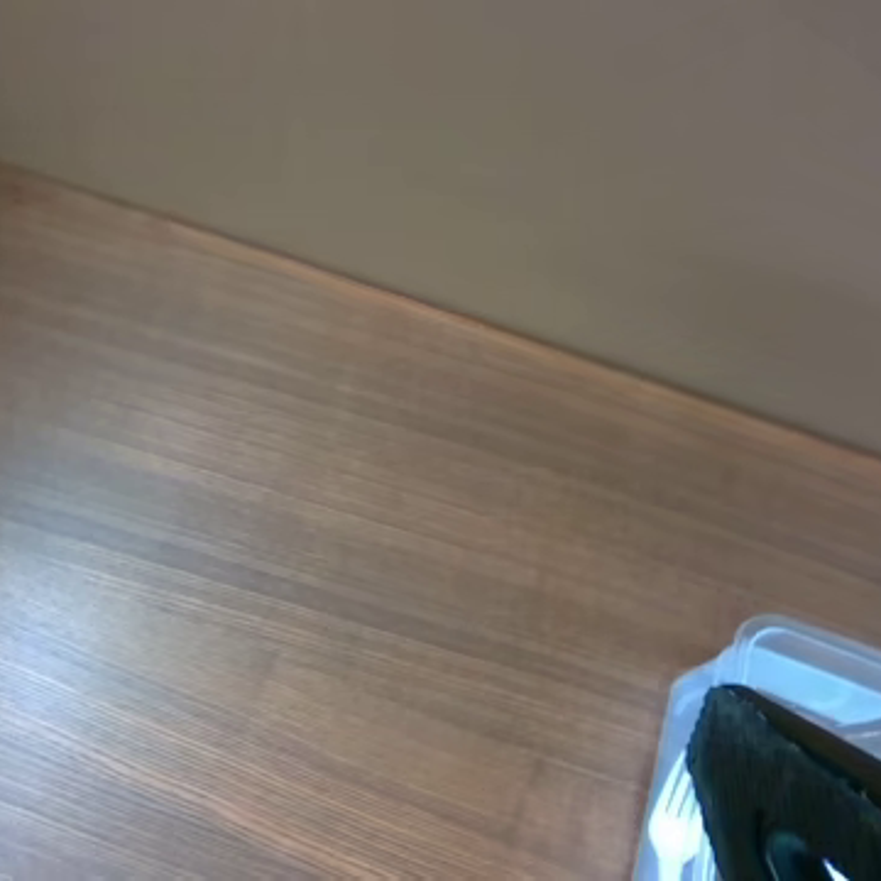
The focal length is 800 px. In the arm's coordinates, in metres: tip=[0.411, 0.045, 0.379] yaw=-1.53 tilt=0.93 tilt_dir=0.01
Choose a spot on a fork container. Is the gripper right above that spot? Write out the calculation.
Fork container: at (867, 686)
Going straight down, the gripper lands at: (290, 817)
Offset right in the picture ≈ 0.306 m
Offset up in the picture ≈ 0.063 m
Picture right, in the arm's axes = (cos(yaw), sin(yaw)) = (cos(-1.53), sin(-1.53)) = (0.041, -0.999)
Picture up, in the arm's axes = (-sin(yaw), cos(yaw)) = (0.999, 0.041)
Move = offset right × picture right + offset up × picture up = 0.306 × (0.041, -0.999) + 0.063 × (0.999, 0.041) = (0.075, -0.303) m
New position = tip + move = (0.411, 0.045) + (0.075, -0.303) = (0.486, -0.258) m
Distance to move = √(0.075² + (-0.303)²) = 0.312 m
Lined up (within 0.02 m)? 0.312 ≥ 0.02, so no
